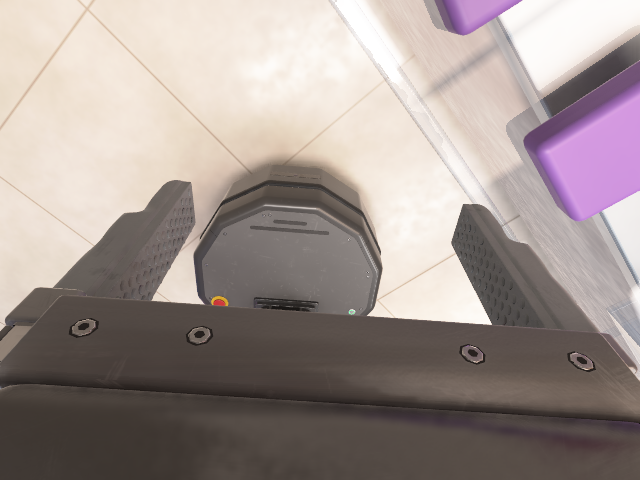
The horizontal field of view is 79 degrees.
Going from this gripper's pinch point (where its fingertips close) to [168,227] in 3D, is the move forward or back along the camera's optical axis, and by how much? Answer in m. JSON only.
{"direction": "back", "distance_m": 0.031}

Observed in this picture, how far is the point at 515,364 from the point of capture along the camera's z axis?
0.232ft

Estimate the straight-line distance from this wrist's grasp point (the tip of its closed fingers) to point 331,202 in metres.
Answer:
0.81

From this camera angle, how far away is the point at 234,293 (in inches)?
42.11

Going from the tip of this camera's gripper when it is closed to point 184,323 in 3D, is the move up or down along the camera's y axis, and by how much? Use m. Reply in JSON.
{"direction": "down", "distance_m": 0.027}

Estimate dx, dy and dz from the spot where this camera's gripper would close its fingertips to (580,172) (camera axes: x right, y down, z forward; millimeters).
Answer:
(182, -37, 111)

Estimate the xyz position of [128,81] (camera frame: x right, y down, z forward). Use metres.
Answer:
(-0.508, -0.421, 1.025)

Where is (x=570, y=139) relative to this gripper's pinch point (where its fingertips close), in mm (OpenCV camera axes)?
(167, -57, 99)

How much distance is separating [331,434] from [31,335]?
0.05 meters

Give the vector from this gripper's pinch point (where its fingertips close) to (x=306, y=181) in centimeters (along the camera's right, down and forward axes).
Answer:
(-3.8, -14.4, 85.8)

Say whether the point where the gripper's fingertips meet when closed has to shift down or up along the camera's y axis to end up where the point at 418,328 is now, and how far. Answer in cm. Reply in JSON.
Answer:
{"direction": "down", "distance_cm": 2.9}

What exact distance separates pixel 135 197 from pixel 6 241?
1.674 ft

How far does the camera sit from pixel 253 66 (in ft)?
3.28

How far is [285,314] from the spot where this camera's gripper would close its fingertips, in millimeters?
91

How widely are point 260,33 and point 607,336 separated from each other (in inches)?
40.98

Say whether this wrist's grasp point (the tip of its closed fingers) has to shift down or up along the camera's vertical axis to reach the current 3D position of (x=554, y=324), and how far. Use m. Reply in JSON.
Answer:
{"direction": "down", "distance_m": 0.033}

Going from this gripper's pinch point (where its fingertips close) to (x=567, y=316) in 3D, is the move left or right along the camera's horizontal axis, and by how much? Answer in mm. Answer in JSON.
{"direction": "right", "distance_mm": 63}

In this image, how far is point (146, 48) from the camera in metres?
0.98

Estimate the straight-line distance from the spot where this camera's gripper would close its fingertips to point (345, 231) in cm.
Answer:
79.9

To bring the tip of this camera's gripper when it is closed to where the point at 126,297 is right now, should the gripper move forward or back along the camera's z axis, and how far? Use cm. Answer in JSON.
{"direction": "back", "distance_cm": 5.8}
